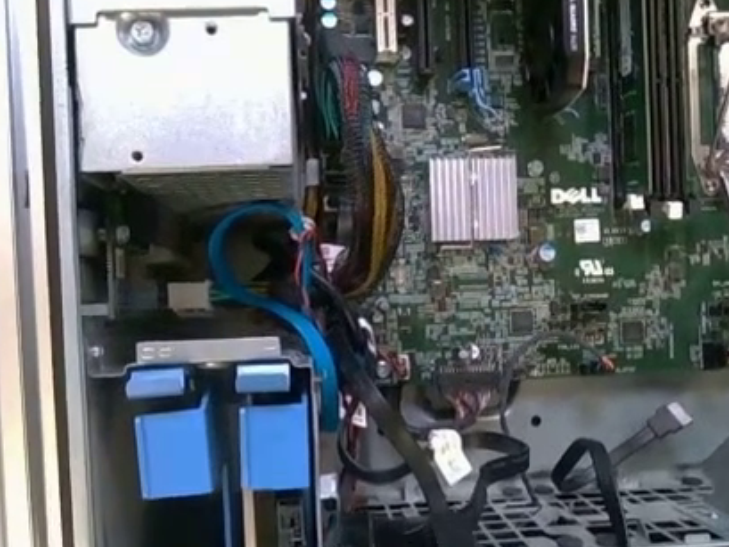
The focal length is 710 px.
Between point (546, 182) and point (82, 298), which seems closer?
point (82, 298)

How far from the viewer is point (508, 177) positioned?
348 millimetres

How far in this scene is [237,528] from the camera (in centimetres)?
24.0

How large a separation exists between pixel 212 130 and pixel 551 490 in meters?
0.25

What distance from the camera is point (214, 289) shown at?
276 millimetres

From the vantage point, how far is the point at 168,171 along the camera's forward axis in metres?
0.21

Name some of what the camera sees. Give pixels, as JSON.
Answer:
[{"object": "blue cable", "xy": [314, 339]}]

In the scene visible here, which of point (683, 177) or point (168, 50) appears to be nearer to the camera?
point (168, 50)

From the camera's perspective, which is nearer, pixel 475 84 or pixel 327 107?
pixel 327 107

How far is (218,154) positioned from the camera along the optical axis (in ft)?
0.68

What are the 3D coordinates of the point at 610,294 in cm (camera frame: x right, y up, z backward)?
(12.5, -1.1, -36.3)

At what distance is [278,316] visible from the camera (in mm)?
268

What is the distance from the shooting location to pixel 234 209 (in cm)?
27.1

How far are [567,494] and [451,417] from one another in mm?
68

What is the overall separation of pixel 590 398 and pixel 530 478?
0.174 ft

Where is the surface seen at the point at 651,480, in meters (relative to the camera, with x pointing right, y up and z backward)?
(0.152, -0.109, -0.368)

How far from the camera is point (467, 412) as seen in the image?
347 millimetres

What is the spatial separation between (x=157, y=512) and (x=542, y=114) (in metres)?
0.26
